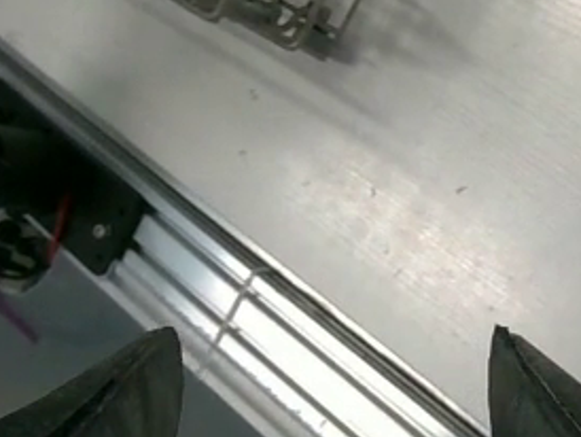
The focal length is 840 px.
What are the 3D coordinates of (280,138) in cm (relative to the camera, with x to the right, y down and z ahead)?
(-0.5, -5.3, 56.6)

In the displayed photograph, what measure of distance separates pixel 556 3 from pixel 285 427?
318 millimetres

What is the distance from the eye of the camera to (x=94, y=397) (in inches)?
4.24

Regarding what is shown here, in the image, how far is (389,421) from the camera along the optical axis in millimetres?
516

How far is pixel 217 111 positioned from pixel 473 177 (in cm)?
19.6

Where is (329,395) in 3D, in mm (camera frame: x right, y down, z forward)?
(26, 115, 539)

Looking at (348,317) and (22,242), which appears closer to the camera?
(348,317)

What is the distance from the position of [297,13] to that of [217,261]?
18.3cm

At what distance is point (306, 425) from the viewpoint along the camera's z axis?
0.547m

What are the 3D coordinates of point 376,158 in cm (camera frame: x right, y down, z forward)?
(5.5, -3.8, 52.8)

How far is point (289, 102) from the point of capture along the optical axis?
0.564 meters

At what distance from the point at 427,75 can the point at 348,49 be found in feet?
0.192

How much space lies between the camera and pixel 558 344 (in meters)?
0.463

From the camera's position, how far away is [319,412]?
0.542 metres

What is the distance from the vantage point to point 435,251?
50.5 centimetres

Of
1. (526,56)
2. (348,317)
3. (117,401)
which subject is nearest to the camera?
(117,401)

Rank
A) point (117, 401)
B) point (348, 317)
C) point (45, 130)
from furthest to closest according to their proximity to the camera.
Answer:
1. point (45, 130)
2. point (348, 317)
3. point (117, 401)

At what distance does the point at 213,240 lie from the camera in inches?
23.23

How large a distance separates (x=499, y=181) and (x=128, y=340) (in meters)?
0.304

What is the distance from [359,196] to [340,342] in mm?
95

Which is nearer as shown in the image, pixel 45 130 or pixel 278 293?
pixel 278 293

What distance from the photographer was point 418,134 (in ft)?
1.684

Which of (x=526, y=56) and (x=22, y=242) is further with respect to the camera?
(x=22, y=242)
